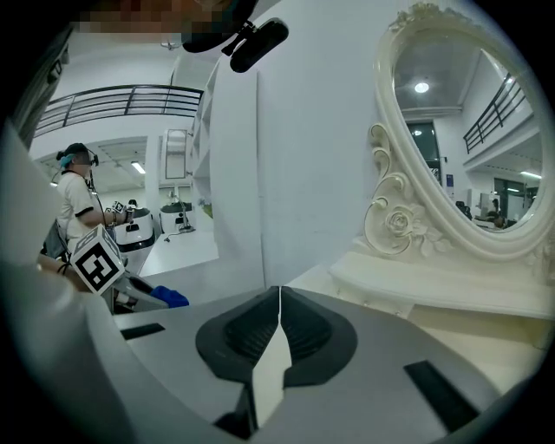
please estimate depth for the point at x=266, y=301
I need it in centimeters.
8.7 centimeters

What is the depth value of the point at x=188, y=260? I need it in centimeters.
54.9 centimeters

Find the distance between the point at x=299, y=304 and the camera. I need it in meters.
0.081 meters

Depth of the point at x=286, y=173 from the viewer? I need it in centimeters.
52.5 centimeters

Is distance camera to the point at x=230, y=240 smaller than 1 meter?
yes

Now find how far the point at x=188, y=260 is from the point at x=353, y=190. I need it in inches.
29.2 inches

